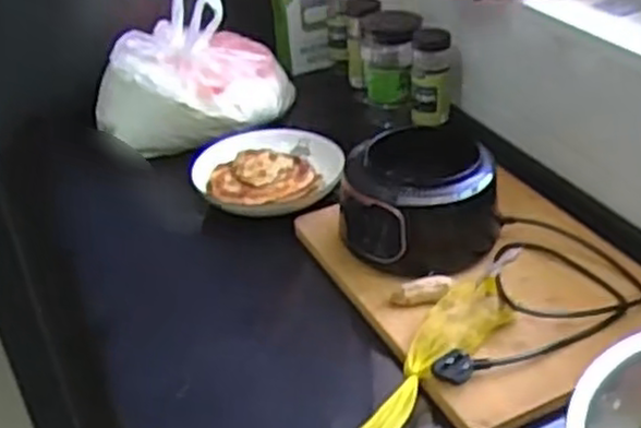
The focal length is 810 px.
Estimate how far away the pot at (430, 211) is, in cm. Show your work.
Endpoints: (340, 201), (496, 201)
Real size ~ 17.6 cm
Size in the image = 496 - 340 = 156 px
Depth = focal length * real size / size in the image = 810 * 17.6 / 156 = 91.4 cm
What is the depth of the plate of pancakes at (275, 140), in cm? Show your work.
Endpoints: (190, 178), (344, 164)
Real size ~ 20.6 cm
Size in the image = sqrt((344 - 190)**2 + (178 - 164)**2) = 155 px
Depth = focal length * real size / size in the image = 810 * 20.6 / 155 = 107.7 cm
